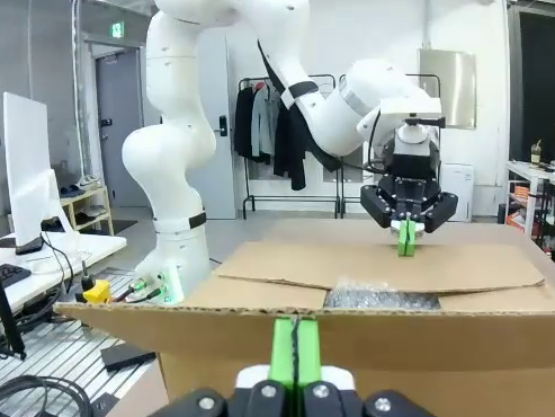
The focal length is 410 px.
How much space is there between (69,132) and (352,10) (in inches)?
119.66

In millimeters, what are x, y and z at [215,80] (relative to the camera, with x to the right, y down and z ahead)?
(-623, -1295, 3899)

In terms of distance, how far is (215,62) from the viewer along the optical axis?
12.631 feet

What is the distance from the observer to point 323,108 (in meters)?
0.643

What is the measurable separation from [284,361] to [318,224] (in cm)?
82.7

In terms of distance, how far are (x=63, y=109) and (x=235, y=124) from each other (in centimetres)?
167.9

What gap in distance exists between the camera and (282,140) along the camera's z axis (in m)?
3.993

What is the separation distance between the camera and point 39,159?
1152 mm

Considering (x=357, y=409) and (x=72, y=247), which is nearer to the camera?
(x=357, y=409)

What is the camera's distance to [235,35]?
3.903 m

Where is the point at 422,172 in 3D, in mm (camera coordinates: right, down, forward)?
(190, -48, 503)

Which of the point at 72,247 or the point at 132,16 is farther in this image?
the point at 132,16

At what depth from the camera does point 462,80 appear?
3.746m

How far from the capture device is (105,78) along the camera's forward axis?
4.335m

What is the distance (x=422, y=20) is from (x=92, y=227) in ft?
12.463

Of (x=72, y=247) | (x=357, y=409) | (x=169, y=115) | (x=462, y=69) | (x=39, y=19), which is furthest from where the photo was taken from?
(x=462, y=69)

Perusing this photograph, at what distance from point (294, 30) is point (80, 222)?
294.8 centimetres

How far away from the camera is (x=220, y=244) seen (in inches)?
135.31

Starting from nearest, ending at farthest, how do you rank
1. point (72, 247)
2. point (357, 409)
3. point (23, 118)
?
point (357, 409) → point (23, 118) → point (72, 247)

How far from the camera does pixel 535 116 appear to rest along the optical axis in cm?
362.2

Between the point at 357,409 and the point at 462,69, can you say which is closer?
the point at 357,409

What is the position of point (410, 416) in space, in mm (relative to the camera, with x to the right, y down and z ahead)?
(35, 53, 90)

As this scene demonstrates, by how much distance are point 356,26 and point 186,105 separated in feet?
11.970
